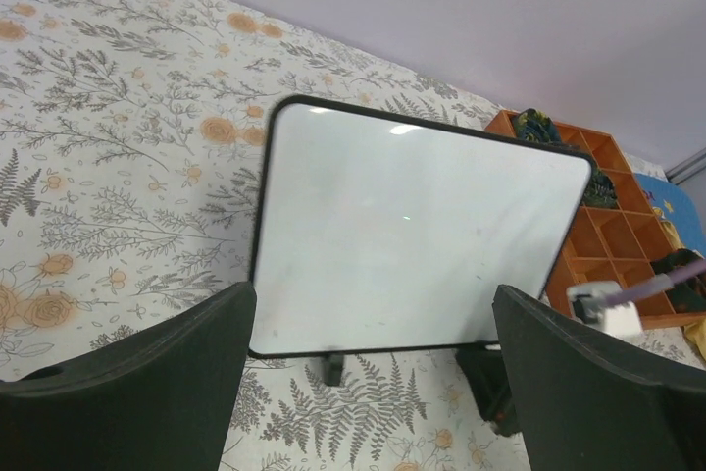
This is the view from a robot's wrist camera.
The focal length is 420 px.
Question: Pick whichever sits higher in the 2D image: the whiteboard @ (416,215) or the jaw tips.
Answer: The whiteboard @ (416,215)

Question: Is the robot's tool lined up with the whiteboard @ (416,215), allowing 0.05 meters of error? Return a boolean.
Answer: False

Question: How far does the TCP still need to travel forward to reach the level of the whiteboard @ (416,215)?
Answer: Around 13.5 centimeters

